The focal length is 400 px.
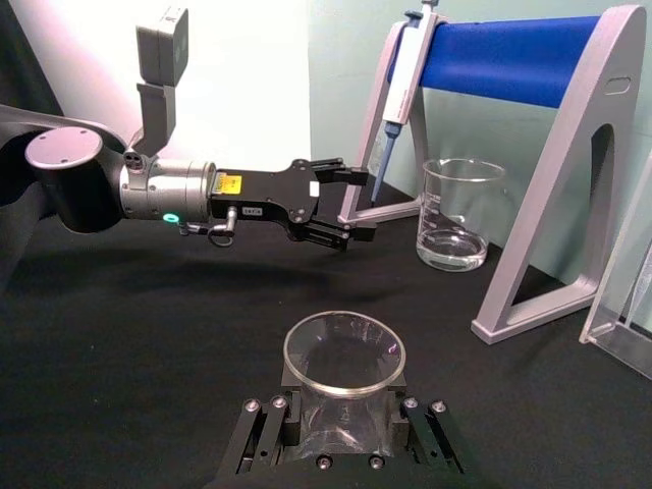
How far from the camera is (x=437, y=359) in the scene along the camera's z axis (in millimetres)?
352

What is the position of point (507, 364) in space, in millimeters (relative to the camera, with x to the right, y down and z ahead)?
(160, 104, 346)

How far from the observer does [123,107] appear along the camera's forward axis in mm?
937

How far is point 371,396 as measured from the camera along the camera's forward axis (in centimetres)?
13.9

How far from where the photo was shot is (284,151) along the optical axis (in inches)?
44.14

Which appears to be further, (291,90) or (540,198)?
(291,90)

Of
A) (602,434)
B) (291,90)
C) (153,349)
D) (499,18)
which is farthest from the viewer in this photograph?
(291,90)

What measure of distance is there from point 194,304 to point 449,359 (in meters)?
0.263

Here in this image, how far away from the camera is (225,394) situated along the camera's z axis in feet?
1.042

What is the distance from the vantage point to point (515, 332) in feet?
1.234

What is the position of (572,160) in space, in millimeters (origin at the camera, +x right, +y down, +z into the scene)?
(195, -66, 312)

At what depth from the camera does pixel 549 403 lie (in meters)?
0.307

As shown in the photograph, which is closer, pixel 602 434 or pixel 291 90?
pixel 602 434

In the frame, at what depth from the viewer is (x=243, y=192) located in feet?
1.179

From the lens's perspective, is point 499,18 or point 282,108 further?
point 282,108

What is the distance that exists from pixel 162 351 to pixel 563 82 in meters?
0.409

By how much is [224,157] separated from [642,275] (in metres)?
0.946

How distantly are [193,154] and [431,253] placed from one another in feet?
2.517

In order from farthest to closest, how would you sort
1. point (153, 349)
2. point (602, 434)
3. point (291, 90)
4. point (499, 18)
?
1. point (291, 90)
2. point (499, 18)
3. point (153, 349)
4. point (602, 434)

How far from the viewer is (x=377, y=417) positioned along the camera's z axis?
0.462 feet

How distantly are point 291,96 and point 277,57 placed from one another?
0.329 feet

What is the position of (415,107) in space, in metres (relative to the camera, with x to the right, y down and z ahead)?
(0.128, -0.191, 0.557)

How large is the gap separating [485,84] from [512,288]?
7.74 inches
